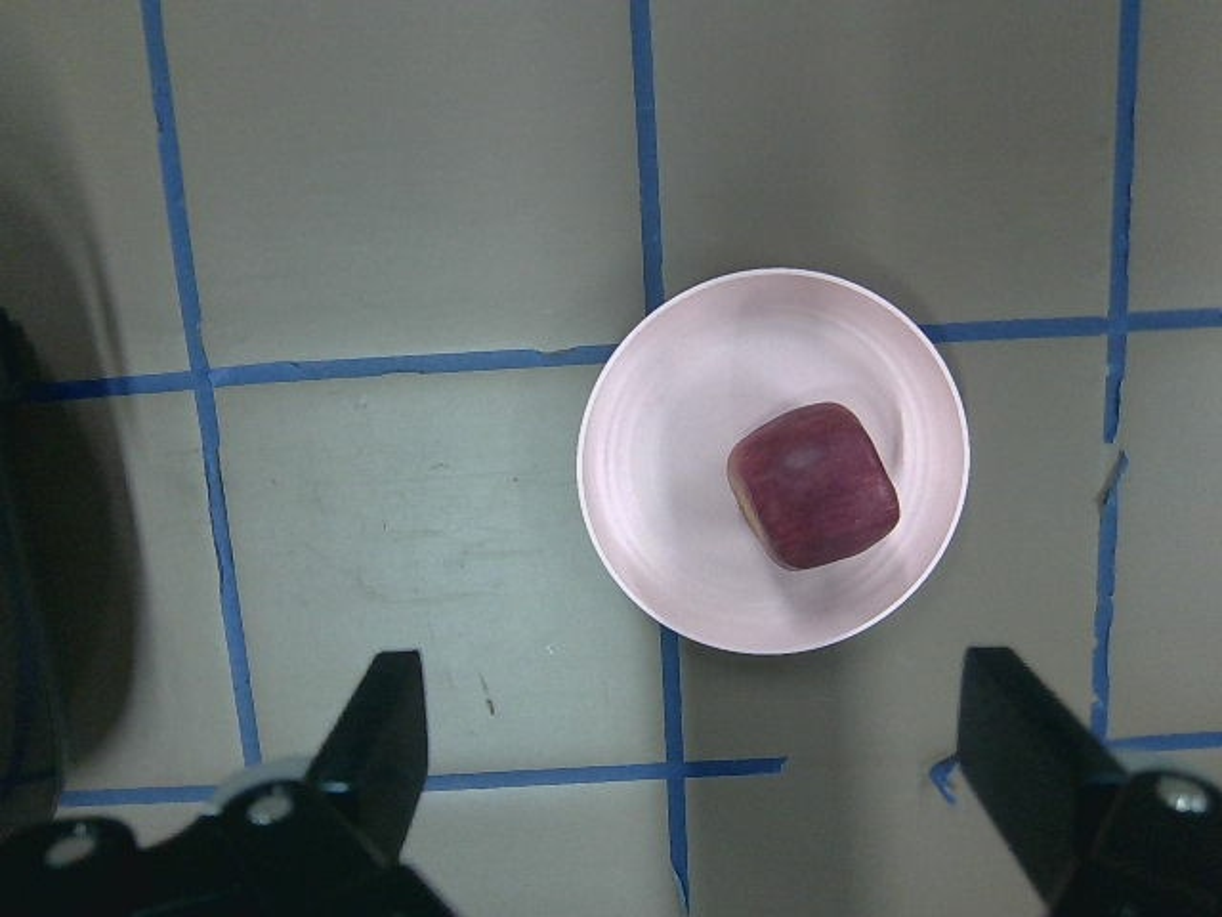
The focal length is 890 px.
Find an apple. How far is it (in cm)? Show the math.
Pixel: (812, 488)
Endpoints: (777, 416), (847, 556)
Apparent size = √((847 − 777)² + (556 − 416)²) = 157 px
True size ≈ 7.2 cm
Depth = focal length × true size ÷ apparent size = 890 × 7.2 ÷ 157 = 40.8 cm
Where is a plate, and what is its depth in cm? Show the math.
Pixel: (753, 344)
Endpoints: (577, 461), (969, 461)
Apparent size = 969 − 577 = 392 px
True size ≈ 19.6 cm
Depth = focal length × true size ÷ apparent size = 890 × 19.6 ÷ 392 = 44.5 cm
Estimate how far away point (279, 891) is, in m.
0.084
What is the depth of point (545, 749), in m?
0.502
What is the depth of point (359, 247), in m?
0.453
